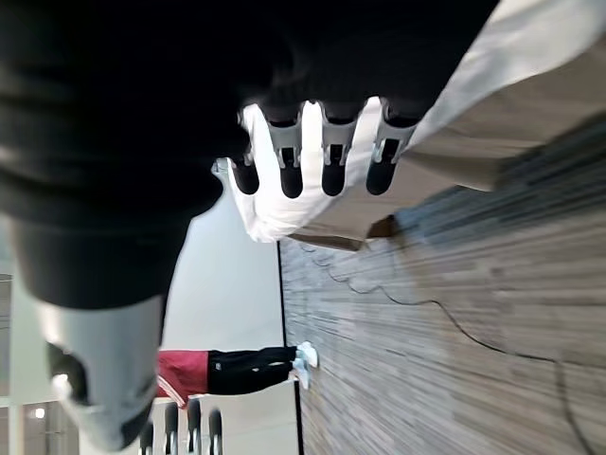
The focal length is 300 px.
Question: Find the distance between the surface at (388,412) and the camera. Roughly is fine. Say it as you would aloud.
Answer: one hundred thirty-two centimetres

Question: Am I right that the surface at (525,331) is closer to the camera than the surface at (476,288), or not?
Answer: yep

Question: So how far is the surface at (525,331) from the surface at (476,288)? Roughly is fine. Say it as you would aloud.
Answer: sixteen centimetres

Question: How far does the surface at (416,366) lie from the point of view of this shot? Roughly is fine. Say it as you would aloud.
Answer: one hundred twelve centimetres

